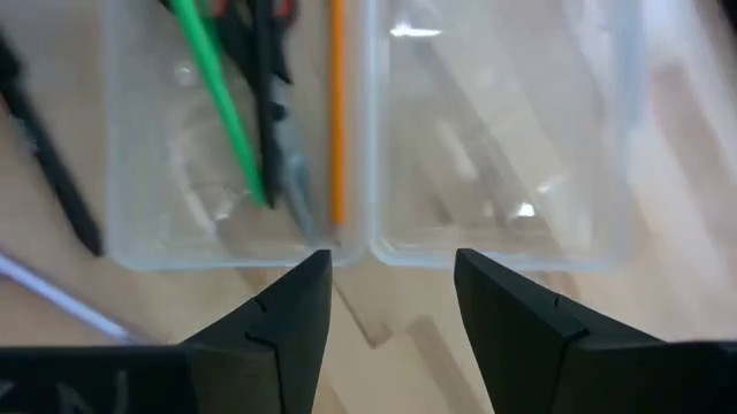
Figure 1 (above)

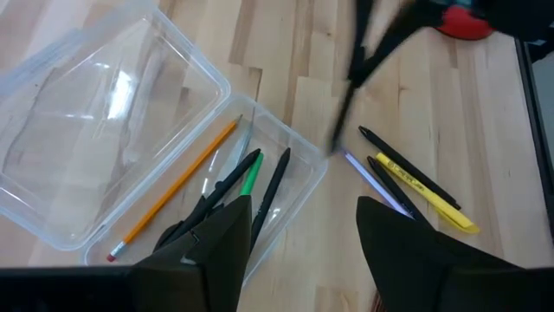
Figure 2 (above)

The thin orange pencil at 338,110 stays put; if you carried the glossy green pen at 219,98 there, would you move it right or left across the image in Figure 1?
right

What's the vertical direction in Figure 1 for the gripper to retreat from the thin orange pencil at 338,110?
down

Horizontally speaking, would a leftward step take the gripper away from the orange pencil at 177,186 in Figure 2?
No

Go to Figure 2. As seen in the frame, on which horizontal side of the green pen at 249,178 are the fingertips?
right

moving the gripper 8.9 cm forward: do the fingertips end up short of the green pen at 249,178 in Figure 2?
Yes

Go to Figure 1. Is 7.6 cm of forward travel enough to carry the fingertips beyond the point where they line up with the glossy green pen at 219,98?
No

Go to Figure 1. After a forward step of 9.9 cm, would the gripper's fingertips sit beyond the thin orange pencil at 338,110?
No

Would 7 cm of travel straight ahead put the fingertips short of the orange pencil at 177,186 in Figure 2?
Yes

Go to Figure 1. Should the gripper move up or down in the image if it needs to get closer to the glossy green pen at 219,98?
up

